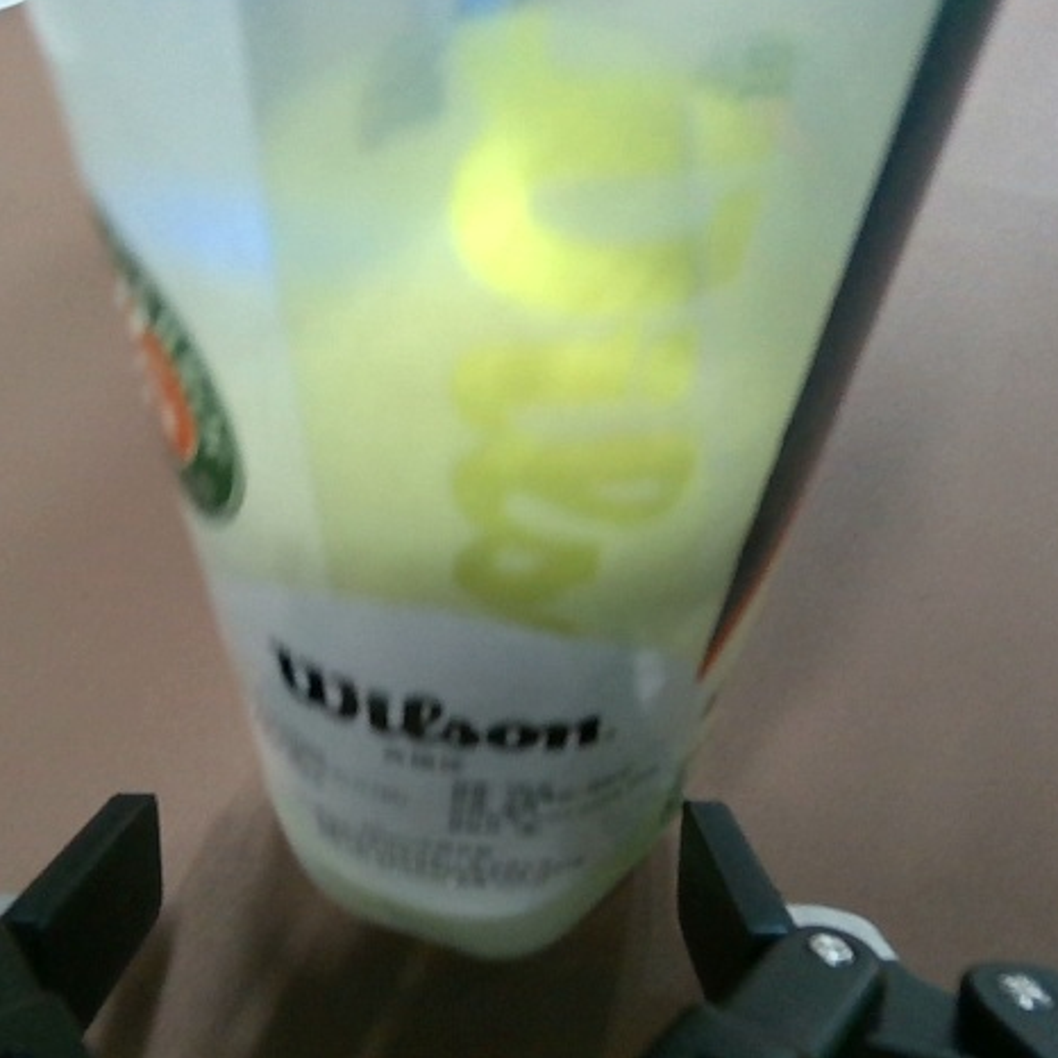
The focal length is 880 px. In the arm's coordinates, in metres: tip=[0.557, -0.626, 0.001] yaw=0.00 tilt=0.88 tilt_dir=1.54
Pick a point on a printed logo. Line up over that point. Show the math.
Printed logo: pixel (175, 368)
Going straight down, the gripper lands at: (421, 857)
Error right in the image ≈ -0.019 m
Error up in the image ≈ -0.004 m
Image right, in the arm's axes = (cos(yaw), sin(yaw)) = (cos(0.00), sin(0.00)) = (1.000, 0.000)
Image up, in the arm's axes = (-sin(yaw), cos(yaw)) = (0.000, 1.000)
Move = error right · image right + error up · image up = -0.019 · (1.000, 0.000) + (-0.004) · (0.000, 1.000) = (-0.019, -0.004) m
Goal = tip + move = (0.557, -0.626) + (-0.019, -0.004) = (0.538, -0.630) m
Length of the move = √((-0.019)² + (-0.004)²) = 0.019 m
Lined up before the move (within 0.02 m)? 0.019 < 0.02, so yes
